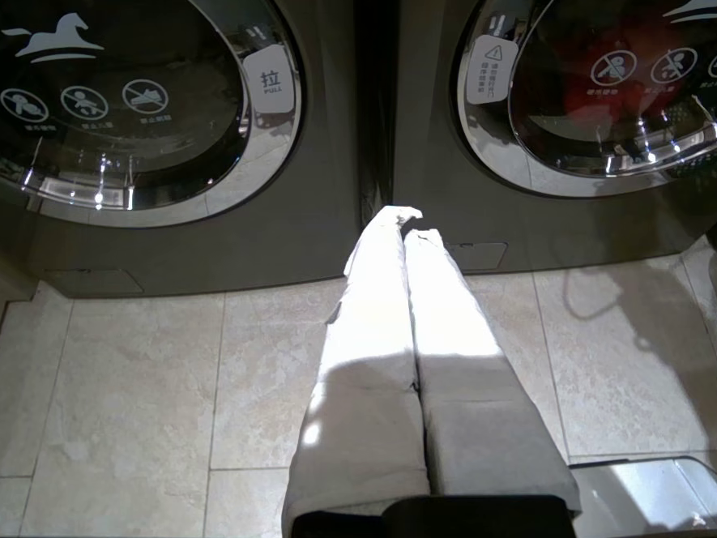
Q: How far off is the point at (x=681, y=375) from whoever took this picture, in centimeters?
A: 106.2
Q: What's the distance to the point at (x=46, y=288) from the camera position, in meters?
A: 1.192
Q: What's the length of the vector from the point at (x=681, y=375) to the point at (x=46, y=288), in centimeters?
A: 136.6
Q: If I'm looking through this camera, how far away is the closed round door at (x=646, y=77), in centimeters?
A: 69.1
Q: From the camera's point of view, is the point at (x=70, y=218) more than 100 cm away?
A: Nope
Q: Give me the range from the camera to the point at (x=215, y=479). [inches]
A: 39.4
